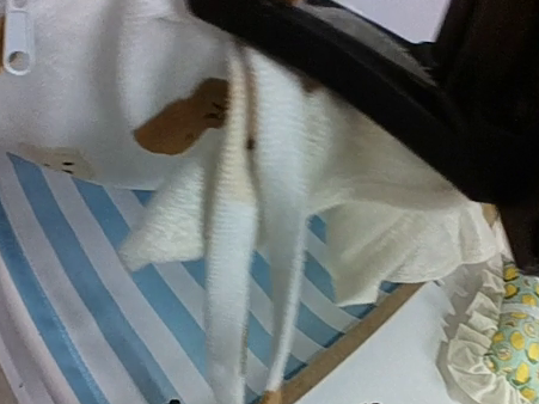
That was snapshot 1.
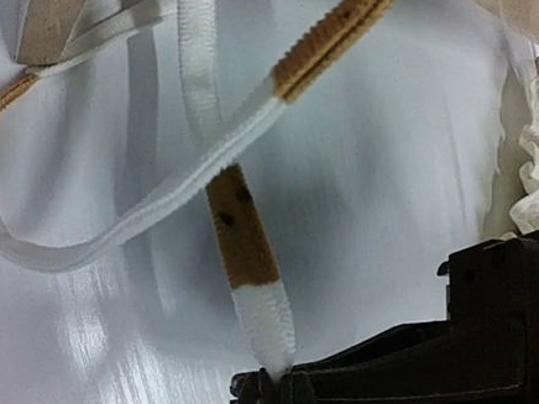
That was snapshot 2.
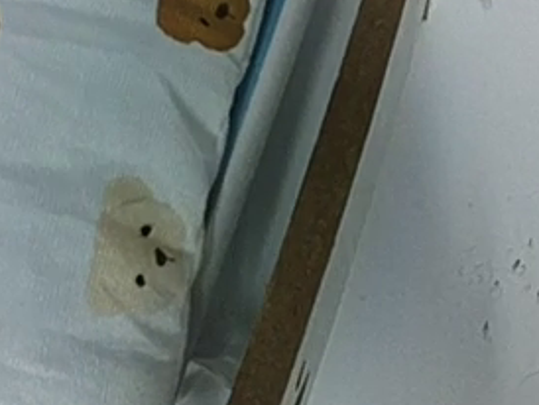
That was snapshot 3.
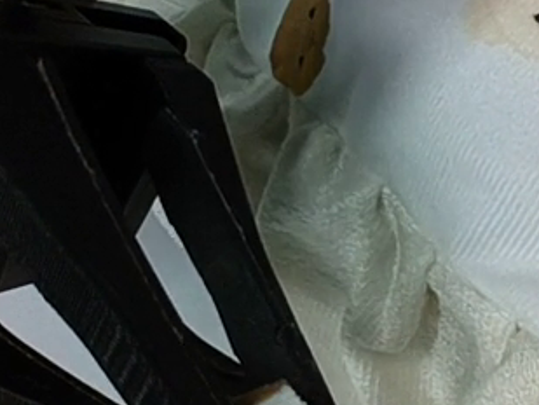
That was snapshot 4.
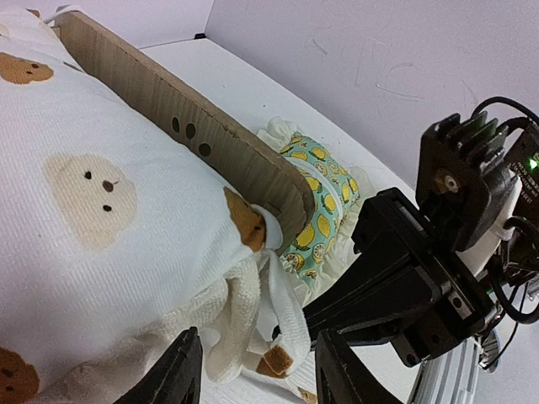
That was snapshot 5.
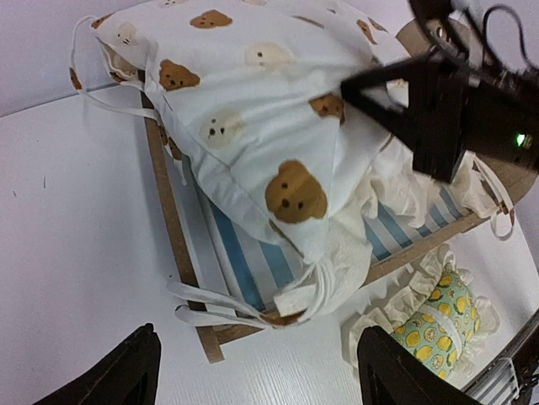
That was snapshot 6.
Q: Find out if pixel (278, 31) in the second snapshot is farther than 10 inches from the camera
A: No.
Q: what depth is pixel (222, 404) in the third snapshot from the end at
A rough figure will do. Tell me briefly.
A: 3 inches or so.
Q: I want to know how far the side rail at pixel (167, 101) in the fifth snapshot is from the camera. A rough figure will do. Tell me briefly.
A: 8 inches or so.
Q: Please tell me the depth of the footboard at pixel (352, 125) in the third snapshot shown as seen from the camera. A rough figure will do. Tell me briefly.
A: About 7 inches from the camera.
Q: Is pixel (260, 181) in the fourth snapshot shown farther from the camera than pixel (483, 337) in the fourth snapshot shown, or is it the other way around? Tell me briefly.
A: That's pixel (260, 181) in the fourth snapshot shown.
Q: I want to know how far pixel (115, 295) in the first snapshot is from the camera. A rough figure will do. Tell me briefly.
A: Roughly 10 inches from the viewpoint.
